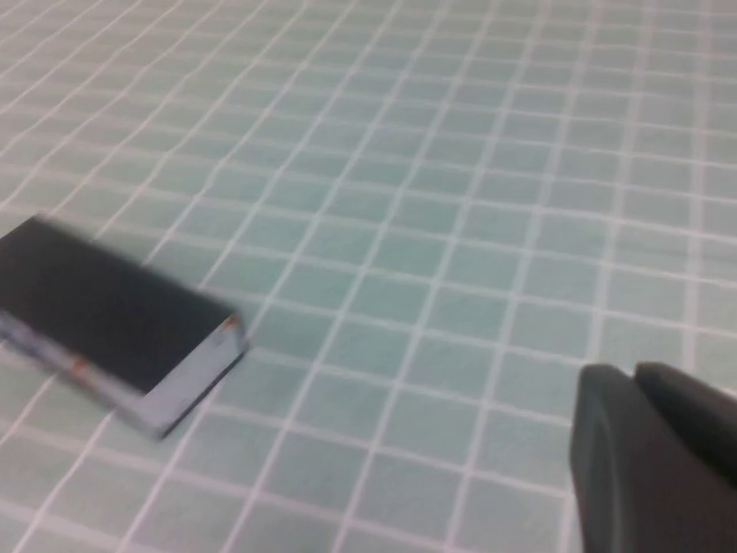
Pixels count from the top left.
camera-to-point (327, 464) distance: 347 mm
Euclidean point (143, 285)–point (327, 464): 149 mm
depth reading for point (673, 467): 76 mm
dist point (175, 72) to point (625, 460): 674 mm
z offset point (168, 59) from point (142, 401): 360 mm
